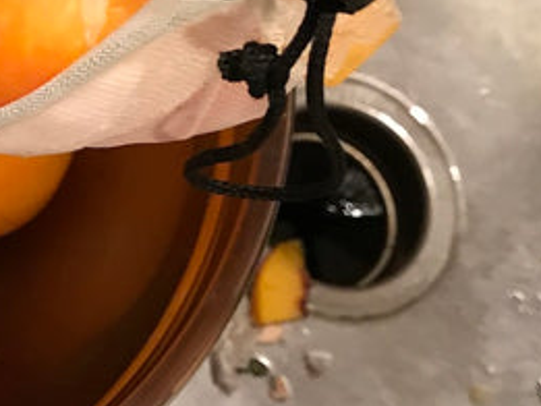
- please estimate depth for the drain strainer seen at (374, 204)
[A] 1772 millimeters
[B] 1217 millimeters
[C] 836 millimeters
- [C] 836 millimeters
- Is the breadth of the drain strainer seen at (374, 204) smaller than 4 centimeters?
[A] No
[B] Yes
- [A] No
